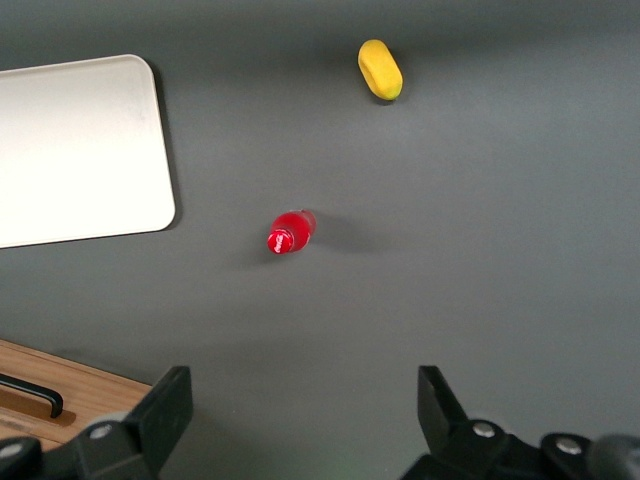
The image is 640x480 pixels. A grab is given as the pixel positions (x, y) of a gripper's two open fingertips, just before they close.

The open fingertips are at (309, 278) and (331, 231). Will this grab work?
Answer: No

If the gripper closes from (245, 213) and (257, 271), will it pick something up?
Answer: No

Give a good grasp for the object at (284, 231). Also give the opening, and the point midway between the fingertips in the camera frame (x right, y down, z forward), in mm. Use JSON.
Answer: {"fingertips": [[274, 214], [300, 261]], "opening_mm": 65, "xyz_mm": [-45, -3, 475]}

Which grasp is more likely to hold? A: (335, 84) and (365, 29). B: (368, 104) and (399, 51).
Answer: B

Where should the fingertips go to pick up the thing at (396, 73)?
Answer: [[358, 83], [398, 61]]

